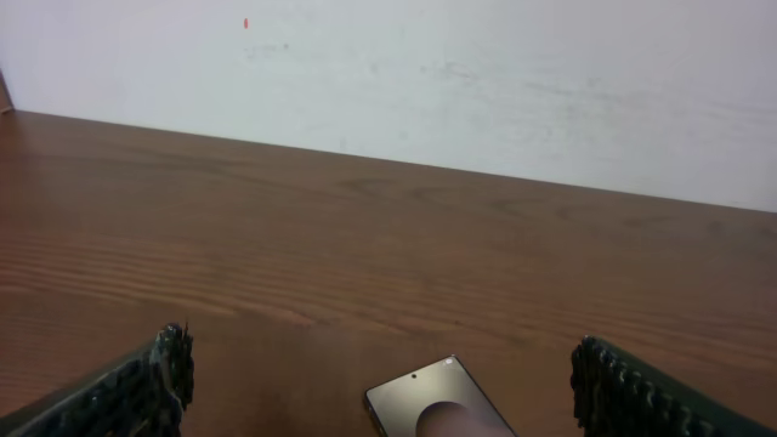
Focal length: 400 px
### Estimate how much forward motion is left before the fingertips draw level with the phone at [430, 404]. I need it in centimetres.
About 10.8 centimetres.

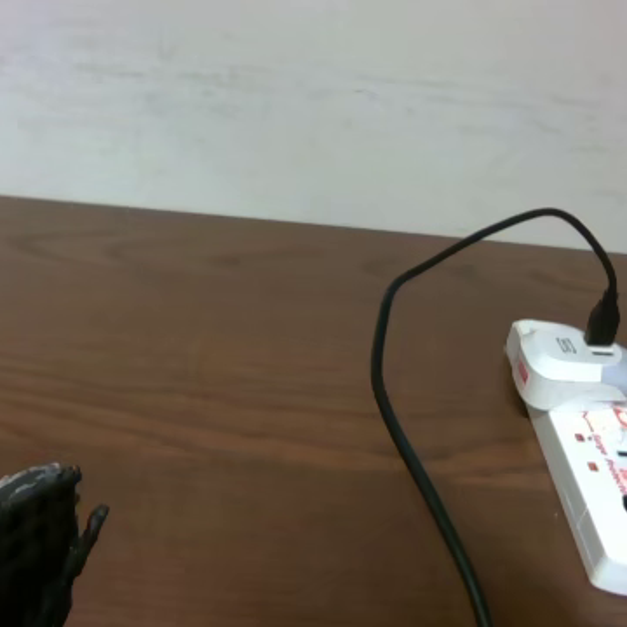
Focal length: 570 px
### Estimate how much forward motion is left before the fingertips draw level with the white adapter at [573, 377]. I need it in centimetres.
About 21.3 centimetres.

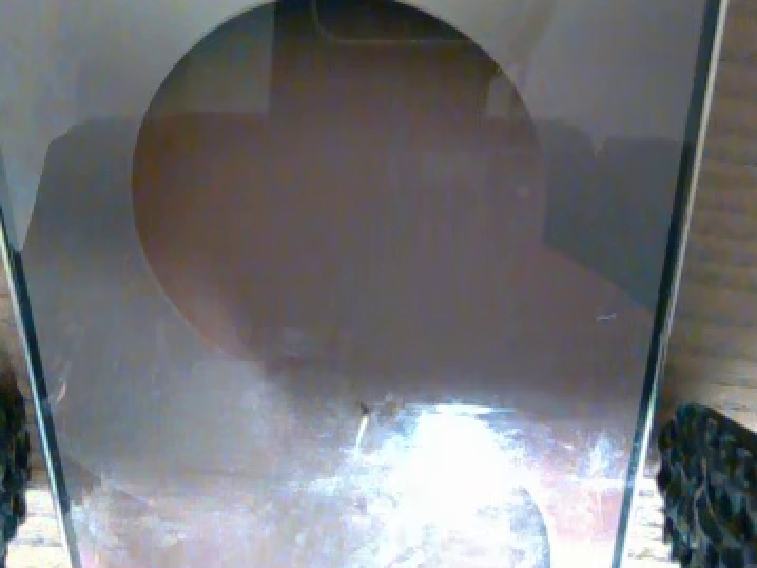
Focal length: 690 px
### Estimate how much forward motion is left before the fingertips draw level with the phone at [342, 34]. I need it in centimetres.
About 0.6 centimetres.

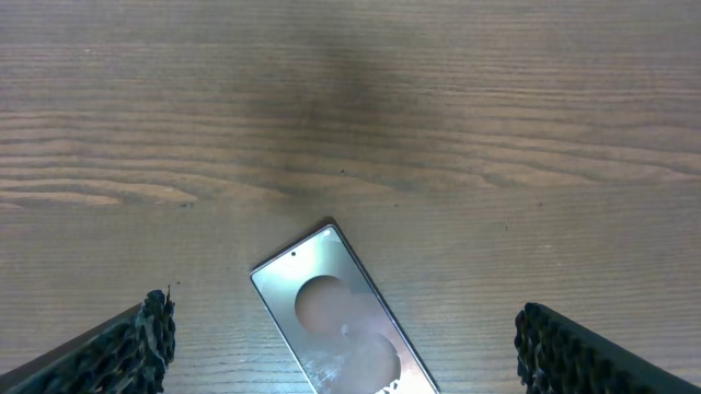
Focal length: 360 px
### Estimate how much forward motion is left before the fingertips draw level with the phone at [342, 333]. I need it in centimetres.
About 12.5 centimetres.

